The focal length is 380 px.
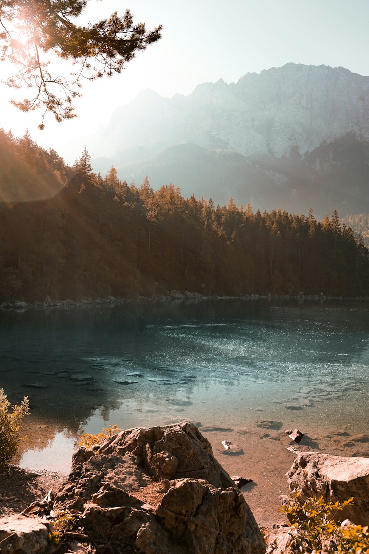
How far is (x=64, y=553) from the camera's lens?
3.97 meters

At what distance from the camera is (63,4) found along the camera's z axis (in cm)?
828

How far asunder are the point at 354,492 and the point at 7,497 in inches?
239

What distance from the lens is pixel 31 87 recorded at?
9.40m

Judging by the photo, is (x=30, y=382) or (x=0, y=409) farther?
(x=30, y=382)

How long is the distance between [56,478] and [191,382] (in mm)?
12639

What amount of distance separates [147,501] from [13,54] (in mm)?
9815

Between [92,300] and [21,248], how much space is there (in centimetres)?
1830

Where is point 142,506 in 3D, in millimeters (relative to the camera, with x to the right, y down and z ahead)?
(-507, 2748, 4673)

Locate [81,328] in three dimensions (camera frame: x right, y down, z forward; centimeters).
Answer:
(-1036, 512, 3865)

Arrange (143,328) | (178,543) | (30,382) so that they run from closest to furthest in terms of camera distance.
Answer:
(178,543)
(30,382)
(143,328)

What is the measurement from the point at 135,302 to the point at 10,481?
234 feet

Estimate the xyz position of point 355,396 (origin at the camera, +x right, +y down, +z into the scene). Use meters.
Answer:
(8.51, 5.94, 19.39)

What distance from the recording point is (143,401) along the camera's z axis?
55.6 ft

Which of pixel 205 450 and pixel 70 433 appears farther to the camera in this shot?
pixel 70 433

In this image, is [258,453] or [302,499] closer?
[302,499]

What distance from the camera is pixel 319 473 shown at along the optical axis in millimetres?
7166

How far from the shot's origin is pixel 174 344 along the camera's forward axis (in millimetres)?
32967

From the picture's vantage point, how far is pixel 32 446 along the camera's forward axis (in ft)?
36.7

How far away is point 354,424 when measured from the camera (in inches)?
603

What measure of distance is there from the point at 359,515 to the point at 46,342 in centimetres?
2710

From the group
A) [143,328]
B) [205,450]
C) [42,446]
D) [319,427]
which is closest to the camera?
[205,450]

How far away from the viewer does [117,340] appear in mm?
32774
